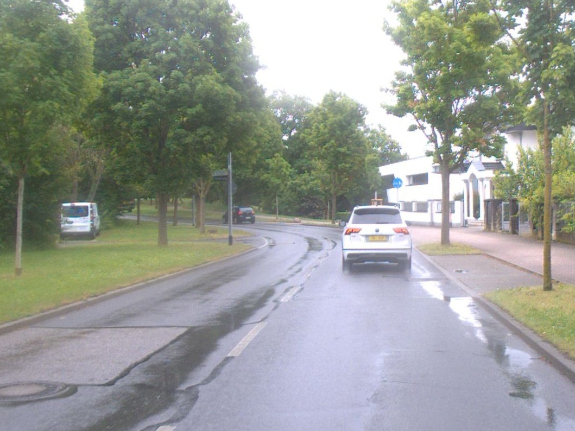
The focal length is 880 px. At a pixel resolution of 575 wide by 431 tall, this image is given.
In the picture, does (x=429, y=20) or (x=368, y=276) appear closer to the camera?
(x=368, y=276)

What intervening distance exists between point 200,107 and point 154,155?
2.45 meters

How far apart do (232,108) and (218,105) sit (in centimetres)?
58

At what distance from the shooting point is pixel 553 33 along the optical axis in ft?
45.8

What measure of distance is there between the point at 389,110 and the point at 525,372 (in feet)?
84.6

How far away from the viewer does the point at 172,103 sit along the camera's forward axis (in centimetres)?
3253

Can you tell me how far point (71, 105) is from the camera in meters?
19.8

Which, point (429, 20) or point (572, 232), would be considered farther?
point (572, 232)

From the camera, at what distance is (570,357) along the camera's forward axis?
29.1 ft

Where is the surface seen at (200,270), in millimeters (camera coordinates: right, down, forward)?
(-2393, 1437, 24809)

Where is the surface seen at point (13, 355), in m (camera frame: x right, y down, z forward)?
(-3.01, 1.48, 10.16)

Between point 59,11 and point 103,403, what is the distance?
50.0 feet

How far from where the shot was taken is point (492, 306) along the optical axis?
13.7m

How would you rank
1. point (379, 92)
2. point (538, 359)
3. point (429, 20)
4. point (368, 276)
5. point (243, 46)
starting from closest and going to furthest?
point (538, 359) → point (368, 276) → point (429, 20) → point (379, 92) → point (243, 46)

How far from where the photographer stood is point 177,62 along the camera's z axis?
3262 centimetres

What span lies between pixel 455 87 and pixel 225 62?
31.3 ft

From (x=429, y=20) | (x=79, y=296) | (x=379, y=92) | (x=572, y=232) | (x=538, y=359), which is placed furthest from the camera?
(x=379, y=92)

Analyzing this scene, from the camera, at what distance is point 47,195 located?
35.0 metres

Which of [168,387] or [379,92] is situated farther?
[379,92]

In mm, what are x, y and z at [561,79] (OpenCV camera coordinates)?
(4296, -2046, 13400)

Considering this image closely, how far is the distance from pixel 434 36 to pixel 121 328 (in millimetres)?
19469

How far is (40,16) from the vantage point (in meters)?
20.4

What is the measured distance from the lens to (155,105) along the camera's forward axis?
1251 inches
